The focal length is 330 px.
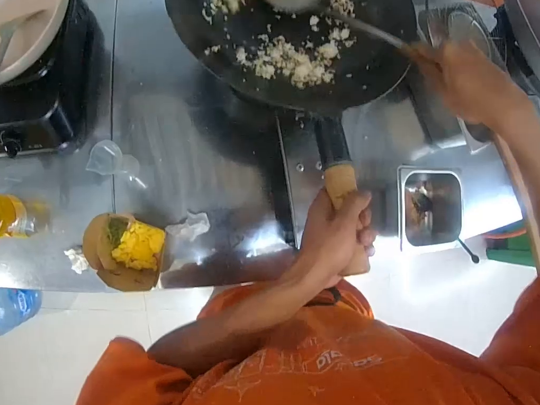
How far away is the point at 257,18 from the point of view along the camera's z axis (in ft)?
1.598

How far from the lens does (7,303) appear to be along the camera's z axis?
96.5cm

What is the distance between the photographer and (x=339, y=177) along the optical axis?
1.200 feet

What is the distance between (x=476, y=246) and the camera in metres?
1.615

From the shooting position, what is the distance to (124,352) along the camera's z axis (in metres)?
0.323

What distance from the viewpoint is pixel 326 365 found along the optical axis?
0.282 metres

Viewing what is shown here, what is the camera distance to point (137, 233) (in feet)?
1.815

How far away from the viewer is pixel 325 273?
12.71 inches
